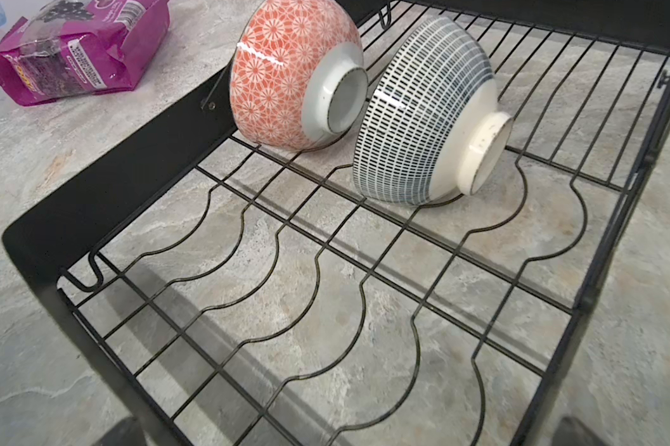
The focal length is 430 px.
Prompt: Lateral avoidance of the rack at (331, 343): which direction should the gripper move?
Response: right

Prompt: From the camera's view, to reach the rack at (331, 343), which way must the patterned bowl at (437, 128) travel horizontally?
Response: left

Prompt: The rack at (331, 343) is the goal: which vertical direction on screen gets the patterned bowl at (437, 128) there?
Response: down

